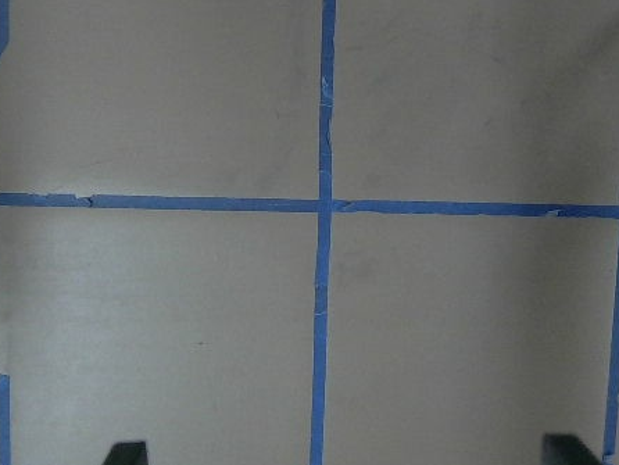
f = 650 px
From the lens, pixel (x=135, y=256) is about 0.494 metres away.
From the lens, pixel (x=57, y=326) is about 0.497 metres away.
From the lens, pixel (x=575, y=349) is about 0.521 metres away.
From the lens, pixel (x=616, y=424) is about 0.529 metres away.
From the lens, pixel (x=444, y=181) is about 0.501 metres away.
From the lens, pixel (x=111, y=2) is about 0.473 metres away.
